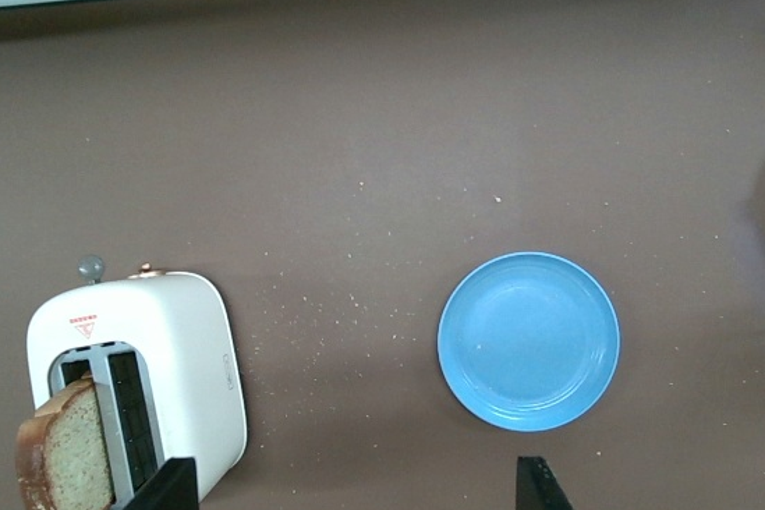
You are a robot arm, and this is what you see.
<question>How much does the wrist need to advance for the fingertips to be even with the toaster @ <148, 333>? Tell me briefly.</question>
<answer>293 mm from the fingertips.</answer>
<question>Is the toaster @ <148, 333> left or right of the gripper, and by how much? Tell me briefly.</question>
<answer>From here, 199 mm to the left.</answer>
